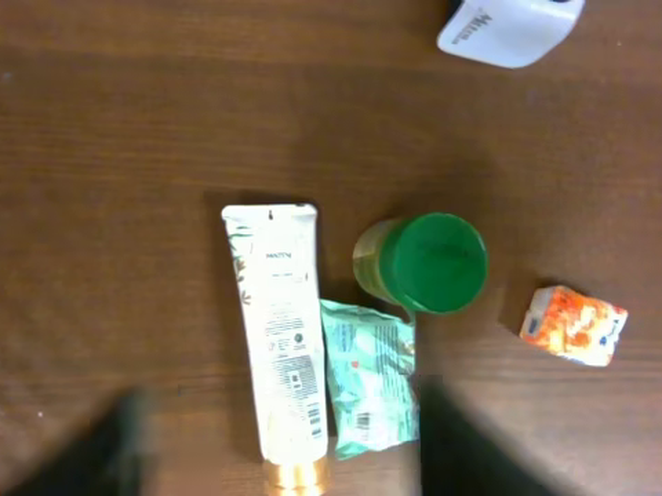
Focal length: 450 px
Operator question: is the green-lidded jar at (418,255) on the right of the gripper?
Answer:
yes
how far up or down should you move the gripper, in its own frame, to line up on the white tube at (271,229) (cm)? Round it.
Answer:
6 cm down
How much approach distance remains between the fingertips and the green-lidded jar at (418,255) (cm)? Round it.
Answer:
19 cm
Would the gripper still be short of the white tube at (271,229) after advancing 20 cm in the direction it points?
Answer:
yes
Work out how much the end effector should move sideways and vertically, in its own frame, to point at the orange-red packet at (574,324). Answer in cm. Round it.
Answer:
25 cm to the right / 14 cm down
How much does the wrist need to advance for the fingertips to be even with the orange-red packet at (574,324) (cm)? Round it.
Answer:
23 cm
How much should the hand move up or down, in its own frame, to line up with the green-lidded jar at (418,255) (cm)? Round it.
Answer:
6 cm down
